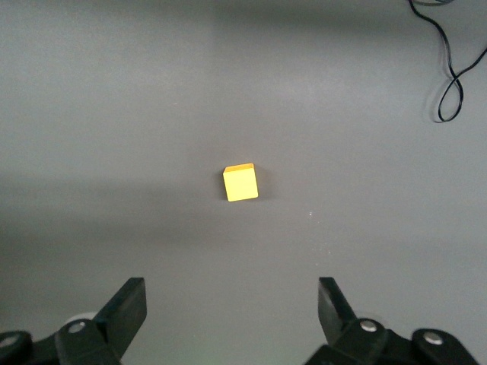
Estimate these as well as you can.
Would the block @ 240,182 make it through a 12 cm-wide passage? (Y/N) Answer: Y
